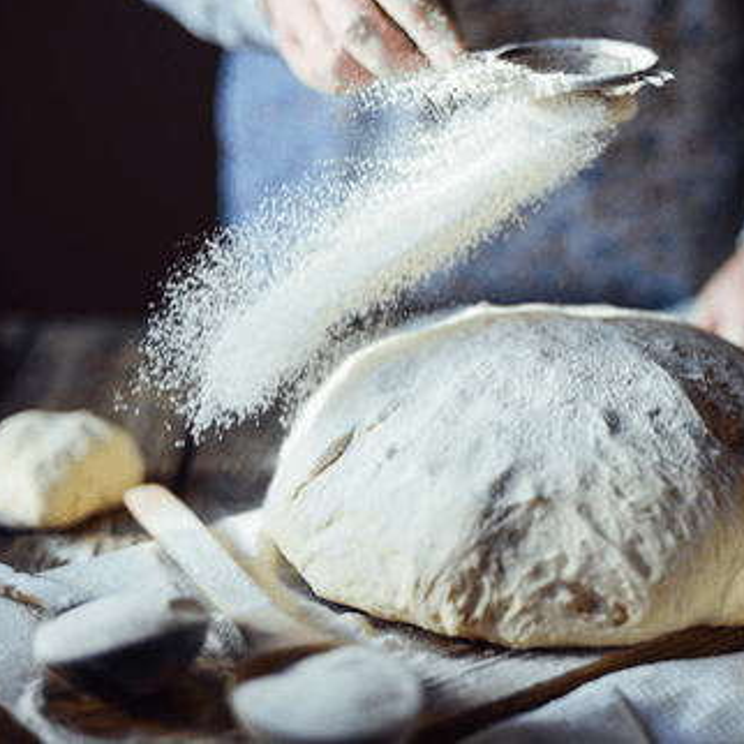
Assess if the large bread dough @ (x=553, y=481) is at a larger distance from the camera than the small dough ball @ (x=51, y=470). no
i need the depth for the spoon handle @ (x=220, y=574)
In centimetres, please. approx. 63.8 centimetres
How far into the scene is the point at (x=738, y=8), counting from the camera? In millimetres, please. approx. 917 millimetres
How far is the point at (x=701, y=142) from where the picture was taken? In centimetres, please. approx. 95.3 centimetres
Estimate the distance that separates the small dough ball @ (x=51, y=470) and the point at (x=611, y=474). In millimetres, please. approx. 321 millimetres
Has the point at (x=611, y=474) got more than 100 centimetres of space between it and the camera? no
